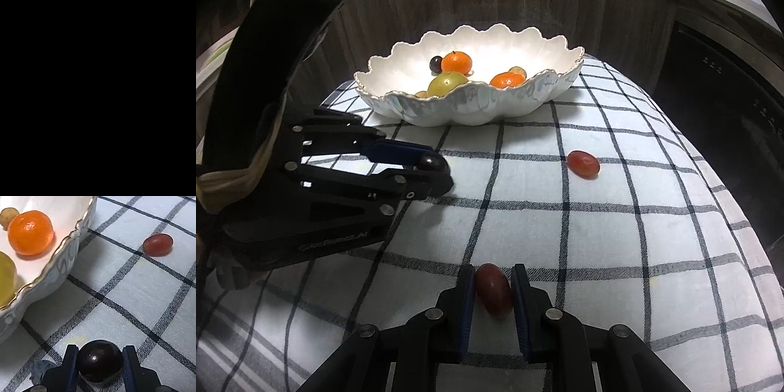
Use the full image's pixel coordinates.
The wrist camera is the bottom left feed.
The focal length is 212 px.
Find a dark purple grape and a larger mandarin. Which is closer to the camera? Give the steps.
Dark purple grape: at (100, 361), depth ~ 11.1 cm
Larger mandarin: at (31, 232), depth ~ 17.4 cm
Depths: 11.1 < 17.4
Closer to the camera: dark purple grape
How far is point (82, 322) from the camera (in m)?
0.160
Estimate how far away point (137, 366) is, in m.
0.099
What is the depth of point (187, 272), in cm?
17.7
